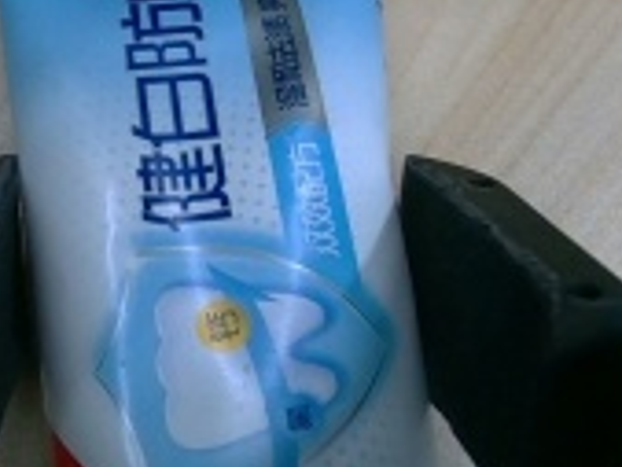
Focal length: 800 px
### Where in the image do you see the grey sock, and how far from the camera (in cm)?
I can't tell, because I don't see any grey sock.

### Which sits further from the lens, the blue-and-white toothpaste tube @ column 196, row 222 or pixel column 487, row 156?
Pixel column 487, row 156

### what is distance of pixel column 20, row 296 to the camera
9 cm

